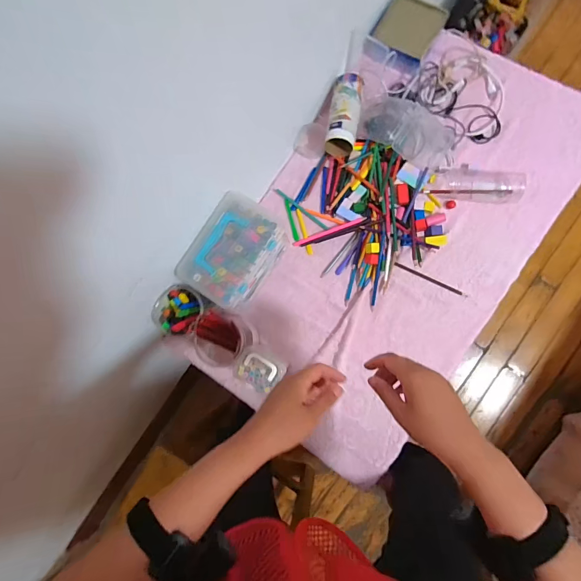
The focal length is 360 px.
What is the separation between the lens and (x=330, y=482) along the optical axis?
1.186 metres

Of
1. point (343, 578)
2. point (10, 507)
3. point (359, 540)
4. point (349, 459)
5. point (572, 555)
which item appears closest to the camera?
point (572, 555)

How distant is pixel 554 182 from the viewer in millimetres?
749

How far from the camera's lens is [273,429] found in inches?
14.90

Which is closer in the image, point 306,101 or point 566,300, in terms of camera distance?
point 306,101

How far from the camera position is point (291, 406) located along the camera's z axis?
0.393 m

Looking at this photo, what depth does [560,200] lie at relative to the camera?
0.747 meters

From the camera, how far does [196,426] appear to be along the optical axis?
129.6 centimetres

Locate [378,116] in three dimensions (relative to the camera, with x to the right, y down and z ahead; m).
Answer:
(0.197, -0.390, 0.808)

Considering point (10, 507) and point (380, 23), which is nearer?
point (10, 507)

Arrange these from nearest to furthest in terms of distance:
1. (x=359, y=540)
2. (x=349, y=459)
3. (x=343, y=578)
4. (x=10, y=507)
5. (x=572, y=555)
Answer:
(x=572, y=555)
(x=343, y=578)
(x=10, y=507)
(x=349, y=459)
(x=359, y=540)

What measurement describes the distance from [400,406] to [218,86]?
65.3 cm

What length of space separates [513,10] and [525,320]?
0.950 m

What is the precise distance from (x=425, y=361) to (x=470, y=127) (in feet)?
1.691

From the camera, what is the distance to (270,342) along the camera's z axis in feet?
2.584

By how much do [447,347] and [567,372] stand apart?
0.665 meters

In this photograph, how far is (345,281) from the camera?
788 mm

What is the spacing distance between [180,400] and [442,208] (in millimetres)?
1040

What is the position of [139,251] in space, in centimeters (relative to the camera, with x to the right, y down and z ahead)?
(-26.9, -7.0, 64.1)

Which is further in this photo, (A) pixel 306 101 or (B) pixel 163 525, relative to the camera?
(A) pixel 306 101

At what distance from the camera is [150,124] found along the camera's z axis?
62.2cm

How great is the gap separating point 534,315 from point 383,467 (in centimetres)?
80.6

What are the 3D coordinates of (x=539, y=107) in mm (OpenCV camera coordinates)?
(523, -384, 756)
